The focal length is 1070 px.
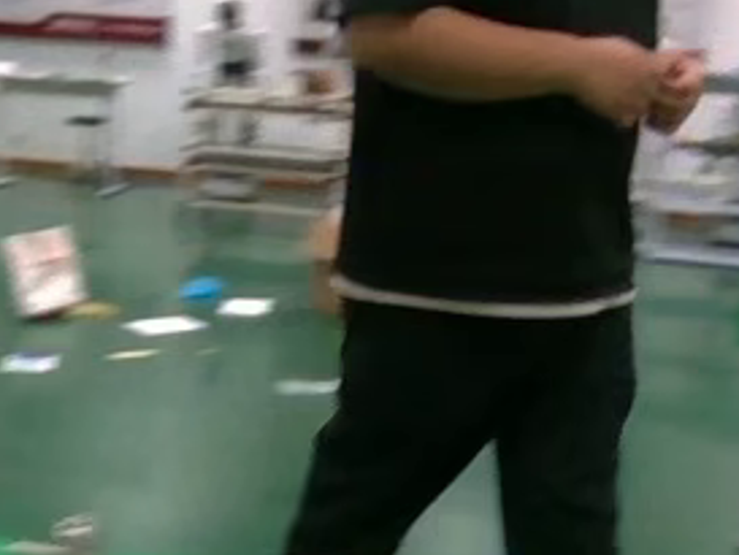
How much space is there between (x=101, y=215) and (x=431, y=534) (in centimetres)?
397.5

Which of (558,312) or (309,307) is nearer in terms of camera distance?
(558,312)

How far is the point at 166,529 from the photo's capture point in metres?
2.526

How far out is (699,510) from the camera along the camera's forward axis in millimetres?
2939

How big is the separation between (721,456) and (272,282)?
2292mm

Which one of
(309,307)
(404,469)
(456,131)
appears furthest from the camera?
(309,307)

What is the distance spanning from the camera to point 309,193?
6608mm

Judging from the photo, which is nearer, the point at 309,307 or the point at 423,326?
the point at 423,326

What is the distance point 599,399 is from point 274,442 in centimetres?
183.4

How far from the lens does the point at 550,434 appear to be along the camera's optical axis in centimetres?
139.4

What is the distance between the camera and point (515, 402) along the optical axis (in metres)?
1.394

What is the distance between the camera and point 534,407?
1.395 metres

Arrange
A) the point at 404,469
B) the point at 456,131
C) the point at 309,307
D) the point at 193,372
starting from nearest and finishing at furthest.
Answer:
the point at 456,131 < the point at 404,469 < the point at 193,372 < the point at 309,307

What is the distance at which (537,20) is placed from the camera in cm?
122.1

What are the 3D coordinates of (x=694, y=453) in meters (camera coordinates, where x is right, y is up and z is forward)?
(0.999, -0.549, 3.358)

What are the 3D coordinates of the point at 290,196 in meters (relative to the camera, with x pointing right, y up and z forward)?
(-0.497, 0.497, 6.625)

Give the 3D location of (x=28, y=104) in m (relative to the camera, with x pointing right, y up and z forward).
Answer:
(-2.400, 1.216, 7.346)

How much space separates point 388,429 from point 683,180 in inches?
212.81

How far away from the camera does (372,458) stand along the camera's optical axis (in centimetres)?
137.7

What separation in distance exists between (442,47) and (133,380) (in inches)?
101.34

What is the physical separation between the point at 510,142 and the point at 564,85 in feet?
0.367

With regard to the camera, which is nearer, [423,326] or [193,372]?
[423,326]

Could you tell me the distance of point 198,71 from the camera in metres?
6.873
